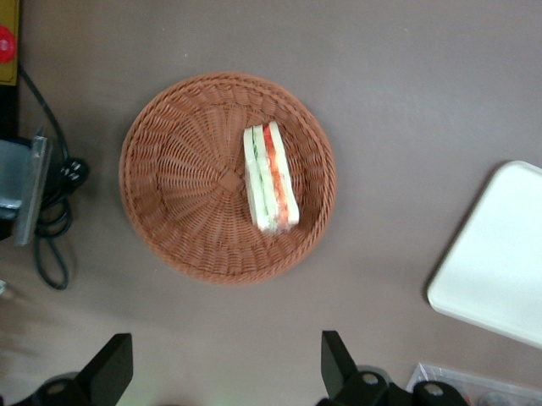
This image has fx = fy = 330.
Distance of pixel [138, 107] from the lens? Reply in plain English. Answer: The distance from the camera to pixel [138, 107] is 46.7 cm.
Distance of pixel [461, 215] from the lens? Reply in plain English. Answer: The distance from the camera to pixel [461, 215] is 51.2 cm.
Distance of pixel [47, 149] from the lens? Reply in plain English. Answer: The distance from the camera to pixel [47, 149] is 40.9 cm.
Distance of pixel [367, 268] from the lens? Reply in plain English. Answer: The distance from the camera to pixel [367, 268] is 53.8 cm.
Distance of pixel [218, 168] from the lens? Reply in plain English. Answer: The distance from the camera to pixel [218, 168] is 47.2 cm.
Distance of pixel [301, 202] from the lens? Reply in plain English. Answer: The distance from the camera to pixel [301, 202] is 49.0 cm.
